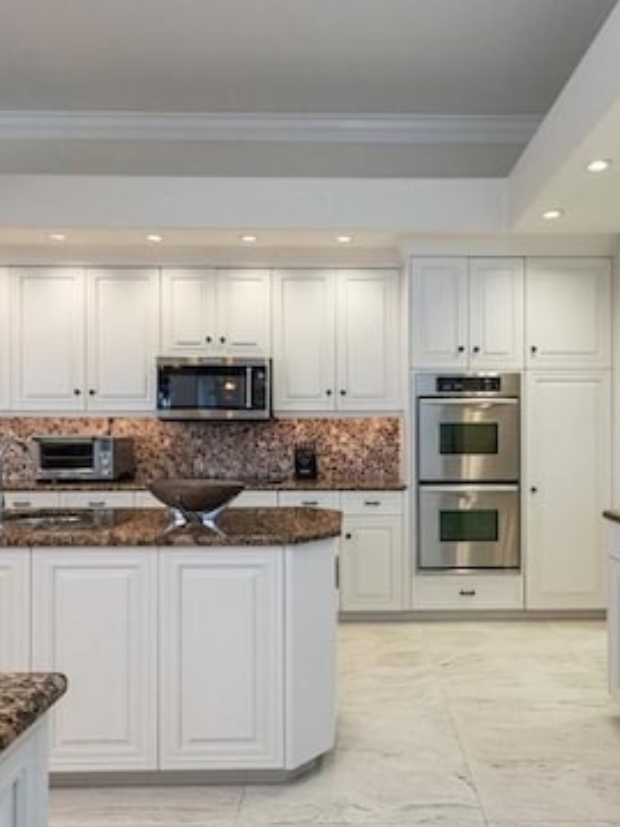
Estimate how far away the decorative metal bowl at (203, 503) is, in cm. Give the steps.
Opposite edges: (149, 485), (243, 491)
True span ≈ 32.8 cm
Span in the image = √((243 - 149)² + (491 - 485)²) = 94 px
Focal length ≈ 740 px
Distance from the camera = focal length × true span / span in the image = 740 × 32.8 / 94 = 258.2 cm
